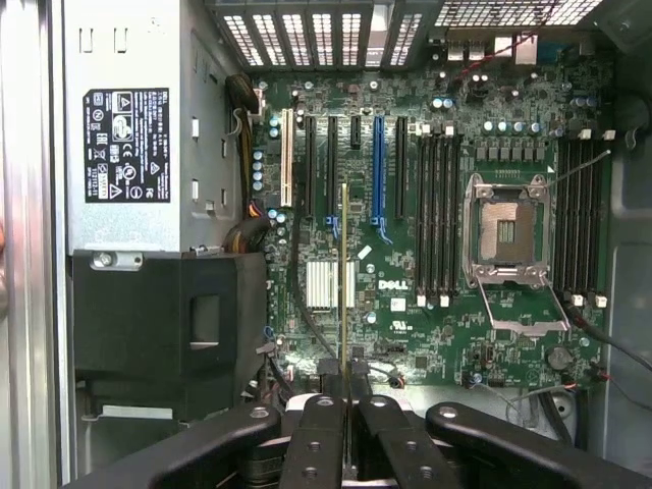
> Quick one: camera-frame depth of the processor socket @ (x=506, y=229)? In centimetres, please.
35.9 cm
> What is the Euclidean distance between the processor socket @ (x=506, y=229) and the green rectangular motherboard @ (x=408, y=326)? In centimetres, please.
12.5 cm
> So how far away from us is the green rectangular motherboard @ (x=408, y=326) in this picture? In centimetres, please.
36.8 cm
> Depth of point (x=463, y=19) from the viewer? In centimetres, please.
31.0 cm
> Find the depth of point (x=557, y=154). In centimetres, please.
35.6 cm
